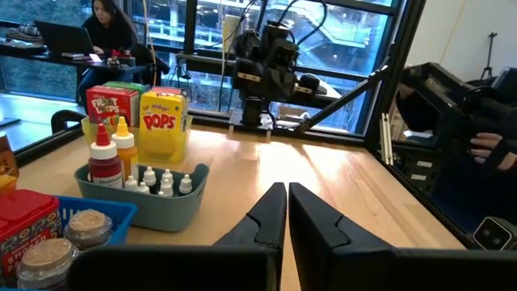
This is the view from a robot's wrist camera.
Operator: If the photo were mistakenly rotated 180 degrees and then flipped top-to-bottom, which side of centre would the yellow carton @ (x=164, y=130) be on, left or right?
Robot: right
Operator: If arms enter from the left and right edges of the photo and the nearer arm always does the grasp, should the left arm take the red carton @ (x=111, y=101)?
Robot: yes
